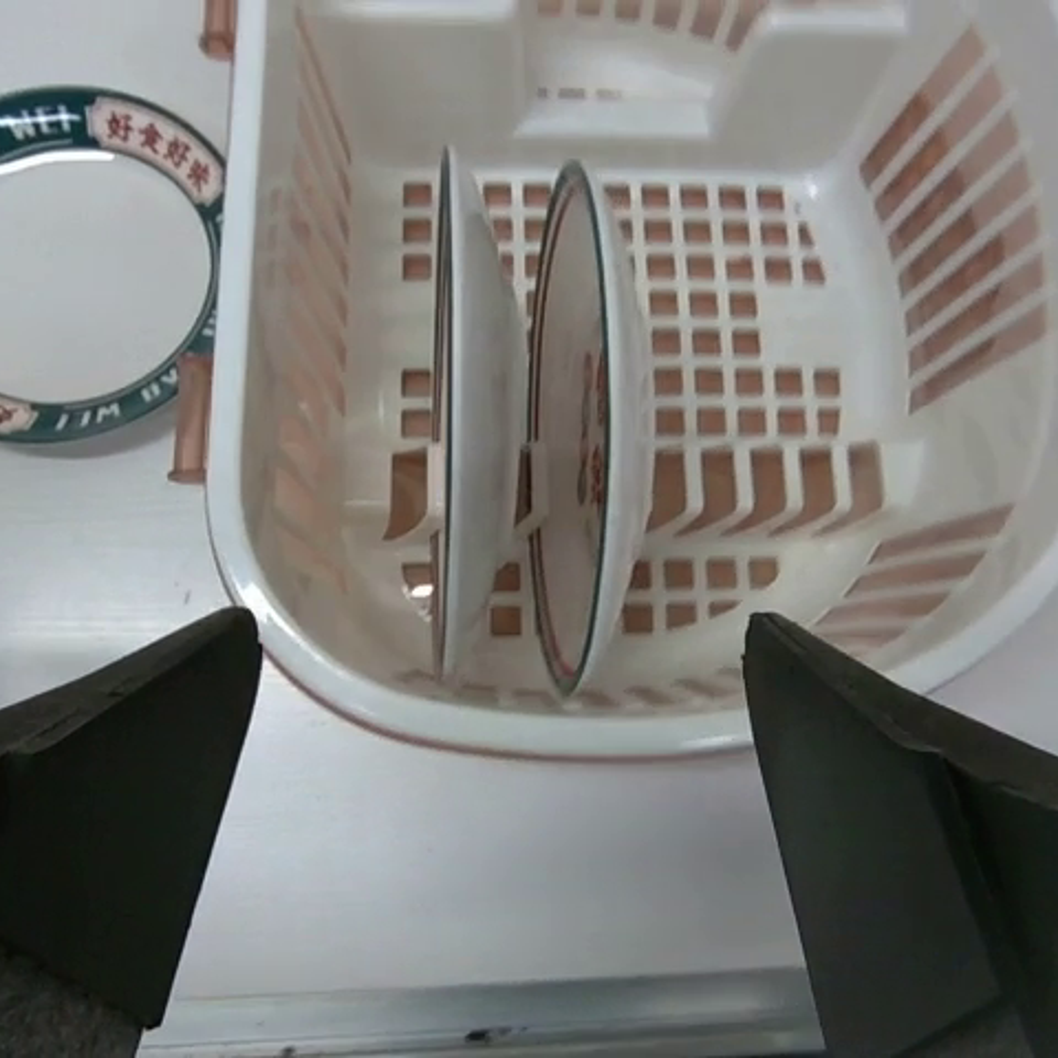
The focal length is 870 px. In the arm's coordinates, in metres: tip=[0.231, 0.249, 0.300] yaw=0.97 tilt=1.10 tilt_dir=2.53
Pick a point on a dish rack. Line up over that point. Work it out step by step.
Dish rack: at (867, 192)
Going straight down, the gripper lands at: (507, 694)
Error right in the image ≈ 0.190 m
Error up in the image ≈ 0.266 m
Image right, in the arm's axes = (cos(yaw), sin(yaw)) = (cos(0.97), sin(0.97)) = (0.565, 0.825)
Image up, in the arm's axes = (-sin(yaw), cos(yaw)) = (-0.825, 0.565)
Move = error right × image right + error up × image up = 0.190 × (0.565, 0.825) + 0.266 × (-0.825, 0.565) = (-0.112, 0.307) m
Goal = tip + move = (0.231, 0.249) + (-0.112, 0.307) = (0.119, 0.556) m
Length of the move = √((-0.112)² + 0.307²) = 0.327 m
Lined up before moving (within 0.02 m)? 0.327 ≥ 0.02, so no
